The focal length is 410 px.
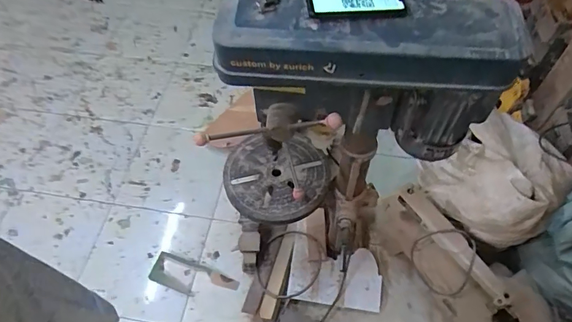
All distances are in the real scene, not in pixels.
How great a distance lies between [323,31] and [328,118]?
0.457 feet

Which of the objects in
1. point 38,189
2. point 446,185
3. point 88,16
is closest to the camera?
point 446,185

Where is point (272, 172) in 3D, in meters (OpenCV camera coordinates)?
(-0.037, 0.031, 1.089)

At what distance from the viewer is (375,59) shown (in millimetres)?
659

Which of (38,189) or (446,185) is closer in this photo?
(446,185)

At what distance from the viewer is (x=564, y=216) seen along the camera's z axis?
3.736 feet

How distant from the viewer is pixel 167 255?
1423 millimetres

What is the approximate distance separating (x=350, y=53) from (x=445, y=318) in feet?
3.326

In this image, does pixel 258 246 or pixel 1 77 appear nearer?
pixel 258 246

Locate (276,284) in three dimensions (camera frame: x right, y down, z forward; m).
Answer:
(-0.030, 0.394, 1.291)

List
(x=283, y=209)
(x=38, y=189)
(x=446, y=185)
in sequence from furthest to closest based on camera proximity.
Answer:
(x=38, y=189) > (x=446, y=185) > (x=283, y=209)

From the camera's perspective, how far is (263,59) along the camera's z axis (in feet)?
2.173

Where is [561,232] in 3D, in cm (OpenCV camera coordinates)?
(73.1, 19.0, 109.3)

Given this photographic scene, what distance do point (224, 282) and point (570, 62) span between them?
4.791 ft

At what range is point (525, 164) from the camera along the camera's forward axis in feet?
3.950

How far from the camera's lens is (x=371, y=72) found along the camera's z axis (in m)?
0.677

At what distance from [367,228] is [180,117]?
2.947 feet

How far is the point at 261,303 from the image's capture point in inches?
49.71

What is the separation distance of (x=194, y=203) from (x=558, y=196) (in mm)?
1166

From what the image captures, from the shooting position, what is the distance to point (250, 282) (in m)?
1.355

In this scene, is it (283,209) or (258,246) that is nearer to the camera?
(283,209)

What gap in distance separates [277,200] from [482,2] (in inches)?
23.92

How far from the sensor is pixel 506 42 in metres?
0.634
